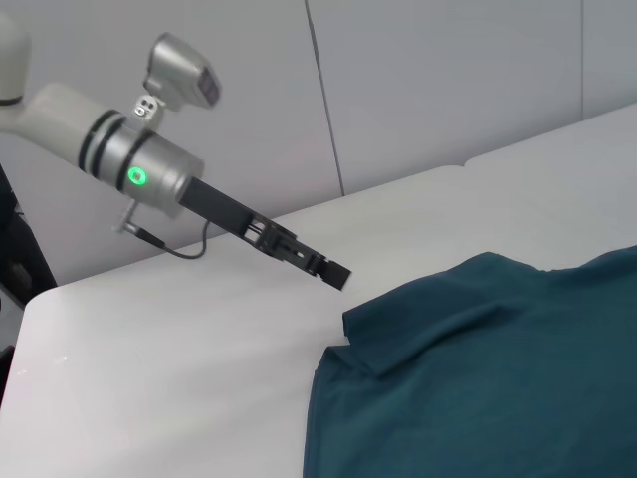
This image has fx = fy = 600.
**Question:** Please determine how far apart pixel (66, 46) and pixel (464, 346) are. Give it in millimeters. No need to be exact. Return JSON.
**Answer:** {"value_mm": 501}

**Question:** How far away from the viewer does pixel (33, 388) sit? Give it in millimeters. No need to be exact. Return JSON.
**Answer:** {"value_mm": 571}

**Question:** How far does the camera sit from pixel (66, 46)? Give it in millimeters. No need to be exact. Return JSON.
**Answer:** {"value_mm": 635}

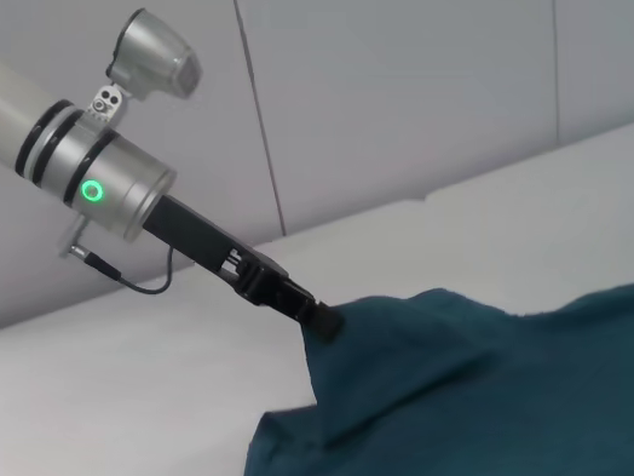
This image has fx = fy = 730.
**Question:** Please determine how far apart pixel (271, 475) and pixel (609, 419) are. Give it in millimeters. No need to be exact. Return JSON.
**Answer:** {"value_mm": 214}

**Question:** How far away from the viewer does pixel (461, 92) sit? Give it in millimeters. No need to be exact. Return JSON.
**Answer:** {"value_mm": 862}

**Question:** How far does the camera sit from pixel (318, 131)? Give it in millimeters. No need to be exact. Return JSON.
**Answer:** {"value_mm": 804}

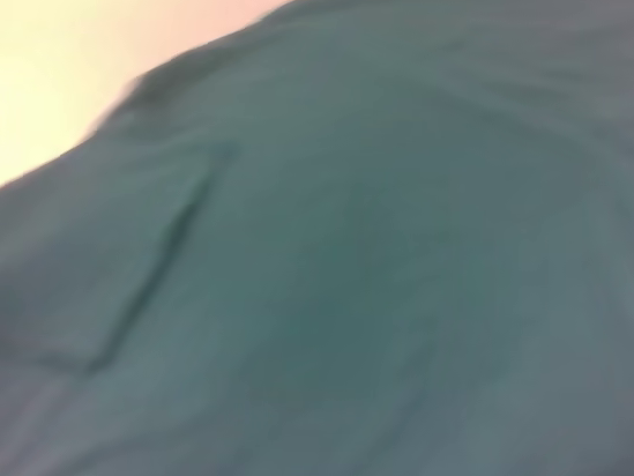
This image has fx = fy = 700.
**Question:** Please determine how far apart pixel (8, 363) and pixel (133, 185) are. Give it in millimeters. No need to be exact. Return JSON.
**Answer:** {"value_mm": 142}

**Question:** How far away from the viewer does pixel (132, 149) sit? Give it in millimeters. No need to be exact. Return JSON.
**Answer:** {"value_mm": 496}

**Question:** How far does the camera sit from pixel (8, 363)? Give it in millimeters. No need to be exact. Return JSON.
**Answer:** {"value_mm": 379}

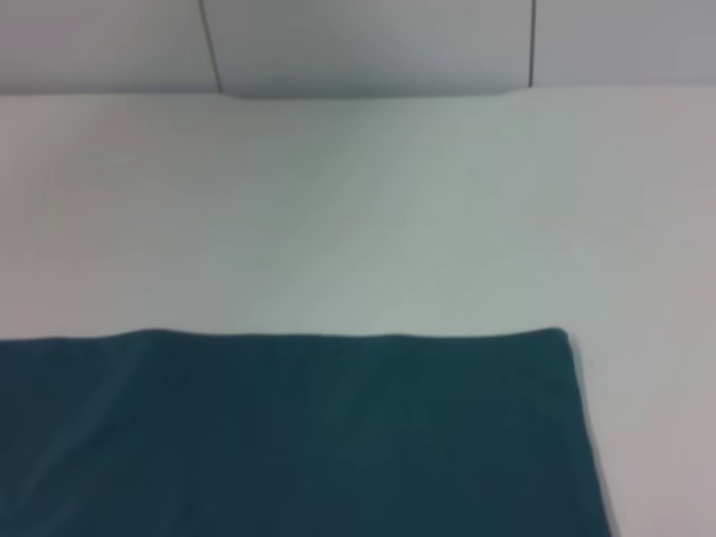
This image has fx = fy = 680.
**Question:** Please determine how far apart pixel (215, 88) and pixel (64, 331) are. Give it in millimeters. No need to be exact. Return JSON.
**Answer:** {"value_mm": 426}

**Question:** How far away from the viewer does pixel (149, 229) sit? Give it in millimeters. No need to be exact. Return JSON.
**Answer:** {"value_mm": 588}

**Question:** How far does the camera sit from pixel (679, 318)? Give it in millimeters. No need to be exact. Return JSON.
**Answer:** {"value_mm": 433}

